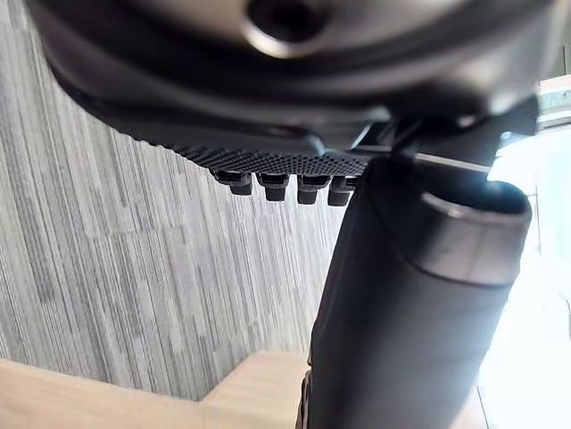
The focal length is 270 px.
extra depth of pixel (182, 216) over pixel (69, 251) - 29.8 cm
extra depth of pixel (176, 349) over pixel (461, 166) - 80.3 cm
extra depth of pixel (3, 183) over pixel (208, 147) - 46.3 cm
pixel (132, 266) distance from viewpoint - 75.1 cm
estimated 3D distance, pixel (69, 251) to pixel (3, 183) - 18.3 cm
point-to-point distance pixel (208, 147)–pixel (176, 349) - 96.4 cm
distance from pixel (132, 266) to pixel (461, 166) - 86.8 cm
